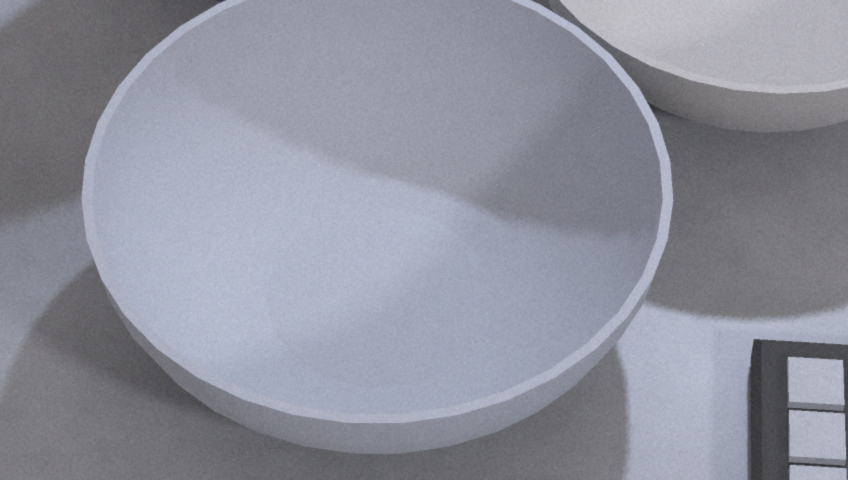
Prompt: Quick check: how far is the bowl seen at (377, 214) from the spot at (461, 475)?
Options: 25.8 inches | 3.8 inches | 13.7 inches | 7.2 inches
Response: 3.8 inches

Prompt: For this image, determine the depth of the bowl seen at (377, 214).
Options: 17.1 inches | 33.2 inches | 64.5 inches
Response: 33.2 inches

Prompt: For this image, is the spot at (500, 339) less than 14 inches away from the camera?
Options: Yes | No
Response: No

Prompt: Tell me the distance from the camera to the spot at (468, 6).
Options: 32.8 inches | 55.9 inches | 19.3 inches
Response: 32.8 inches

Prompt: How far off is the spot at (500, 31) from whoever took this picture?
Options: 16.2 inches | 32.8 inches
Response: 32.8 inches

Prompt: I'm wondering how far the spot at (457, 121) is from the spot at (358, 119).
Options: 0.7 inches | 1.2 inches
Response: 1.2 inches

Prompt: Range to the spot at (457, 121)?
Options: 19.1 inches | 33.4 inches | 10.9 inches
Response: 33.4 inches

